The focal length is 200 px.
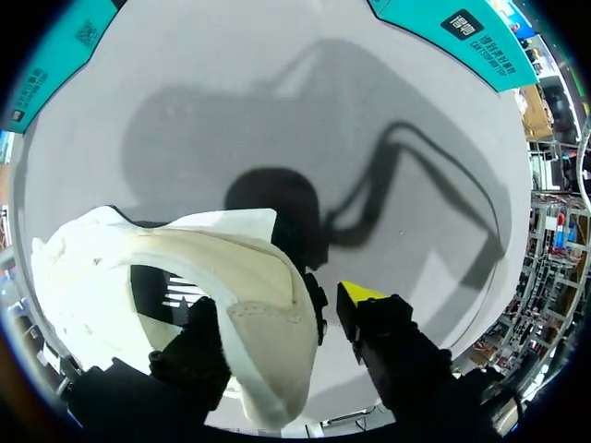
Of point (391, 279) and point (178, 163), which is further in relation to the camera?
point (391, 279)

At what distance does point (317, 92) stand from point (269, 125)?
0.165 feet

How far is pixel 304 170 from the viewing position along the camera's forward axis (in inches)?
5.72

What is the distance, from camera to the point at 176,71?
4.54 inches

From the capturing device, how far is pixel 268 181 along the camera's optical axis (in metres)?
0.142

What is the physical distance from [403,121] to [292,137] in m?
0.111

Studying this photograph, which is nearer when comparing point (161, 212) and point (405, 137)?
point (161, 212)

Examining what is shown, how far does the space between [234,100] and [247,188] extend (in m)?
0.073

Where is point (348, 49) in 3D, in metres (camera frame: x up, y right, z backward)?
(0.161, 0.048, -0.139)

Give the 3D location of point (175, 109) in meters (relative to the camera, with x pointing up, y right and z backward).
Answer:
(0.085, -0.102, -0.121)

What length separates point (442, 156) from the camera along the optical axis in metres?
0.169

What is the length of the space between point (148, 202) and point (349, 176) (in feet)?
0.550

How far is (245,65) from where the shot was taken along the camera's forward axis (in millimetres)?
127

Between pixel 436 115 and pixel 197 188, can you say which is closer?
pixel 197 188

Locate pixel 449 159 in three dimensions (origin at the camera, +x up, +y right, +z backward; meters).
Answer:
(0.061, 0.172, -0.171)

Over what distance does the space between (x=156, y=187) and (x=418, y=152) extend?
239 mm

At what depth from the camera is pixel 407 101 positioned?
155mm

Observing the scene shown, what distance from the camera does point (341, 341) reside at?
16.9 cm

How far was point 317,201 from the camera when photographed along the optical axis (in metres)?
0.150

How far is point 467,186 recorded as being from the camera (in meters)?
0.181

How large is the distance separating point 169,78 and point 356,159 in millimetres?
184
